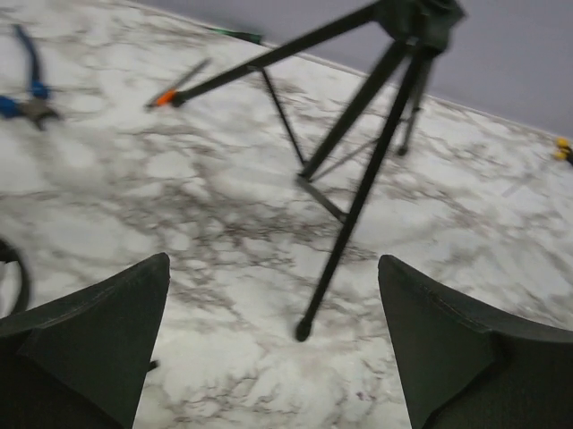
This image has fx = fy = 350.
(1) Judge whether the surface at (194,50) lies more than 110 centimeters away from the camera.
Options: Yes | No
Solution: No
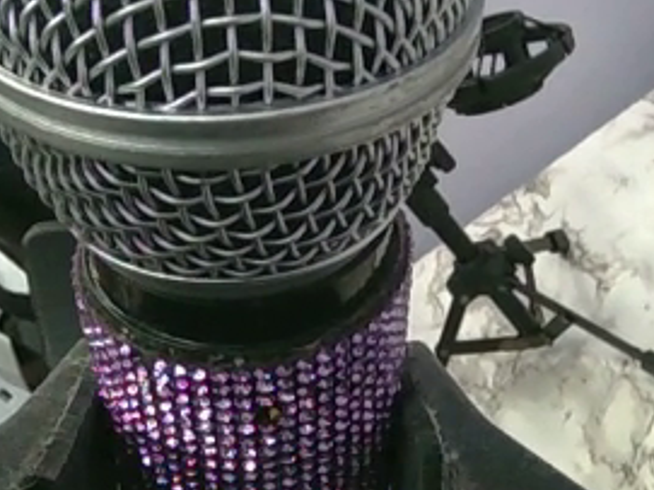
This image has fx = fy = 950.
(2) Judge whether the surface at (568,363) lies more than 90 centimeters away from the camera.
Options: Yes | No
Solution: No
